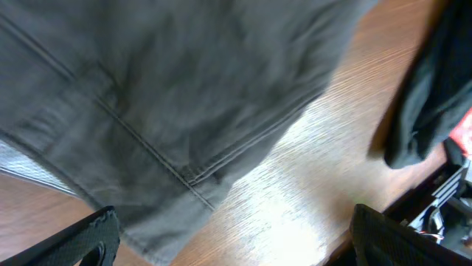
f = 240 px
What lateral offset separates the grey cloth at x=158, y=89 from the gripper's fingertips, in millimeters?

left: 46

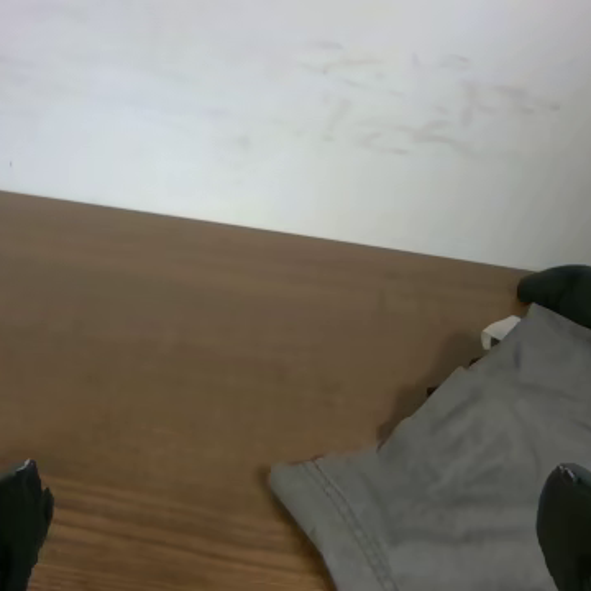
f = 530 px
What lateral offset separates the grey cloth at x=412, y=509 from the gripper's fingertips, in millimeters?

right: 66

